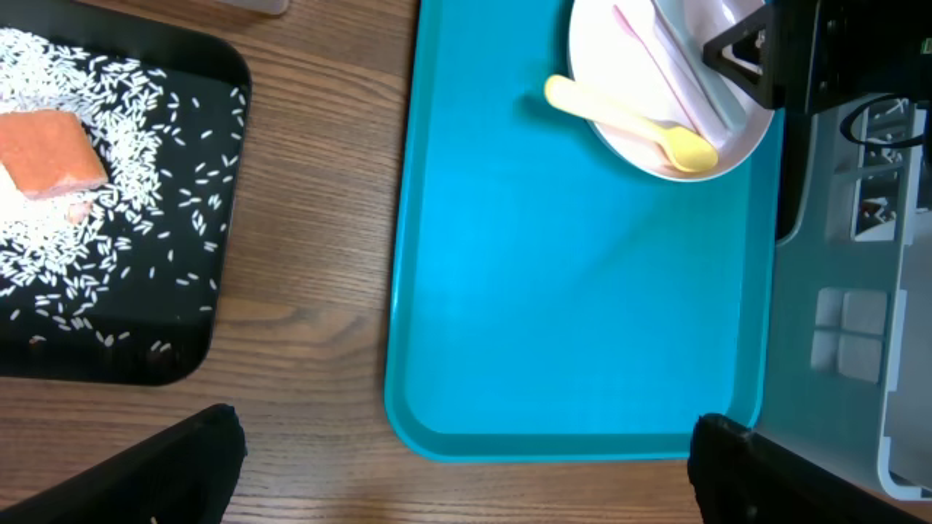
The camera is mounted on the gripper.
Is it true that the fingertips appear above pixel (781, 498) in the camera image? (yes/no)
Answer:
Yes.
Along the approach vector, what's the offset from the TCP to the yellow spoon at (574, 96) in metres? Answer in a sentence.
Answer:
The forward offset of the yellow spoon from the gripper's fingertips along the tool axis is 0.252 metres.
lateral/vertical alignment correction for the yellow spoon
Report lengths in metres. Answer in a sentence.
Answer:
To center the yellow spoon on the tool axis, the gripper moves 0.069 metres right and 0.035 metres up.
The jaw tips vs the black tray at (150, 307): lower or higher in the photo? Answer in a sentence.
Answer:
The jaw tips are lower in the photo.
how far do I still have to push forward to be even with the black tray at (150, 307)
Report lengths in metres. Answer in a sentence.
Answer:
Ignoring sideways offset, the black tray at (150, 307) is ahead of the fingertips along the tool axis by 0.163 metres.
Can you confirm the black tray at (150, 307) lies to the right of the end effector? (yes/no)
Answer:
no
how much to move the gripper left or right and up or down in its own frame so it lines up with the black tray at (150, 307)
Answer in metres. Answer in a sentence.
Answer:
To center the black tray at (150, 307) on the tool axis, the gripper moves 0.184 metres left and 0.071 metres down.
